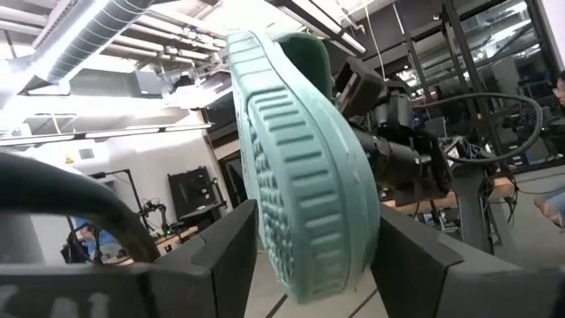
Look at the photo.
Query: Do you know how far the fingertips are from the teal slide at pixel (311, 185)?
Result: approx 36 mm
